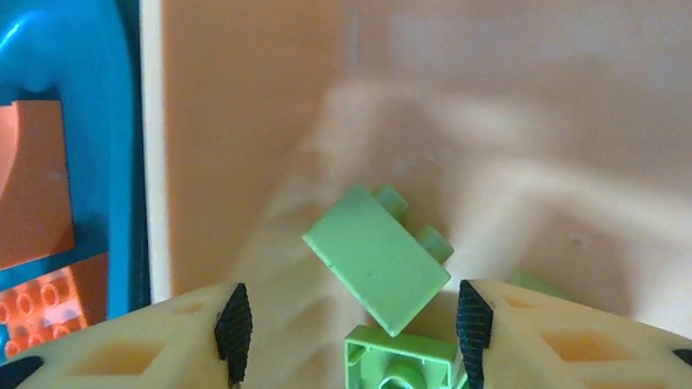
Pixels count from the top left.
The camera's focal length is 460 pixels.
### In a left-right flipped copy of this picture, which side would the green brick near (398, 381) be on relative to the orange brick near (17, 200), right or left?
left

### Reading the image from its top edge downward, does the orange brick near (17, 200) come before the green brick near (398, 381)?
yes

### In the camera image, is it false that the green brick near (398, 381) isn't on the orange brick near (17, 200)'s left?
no

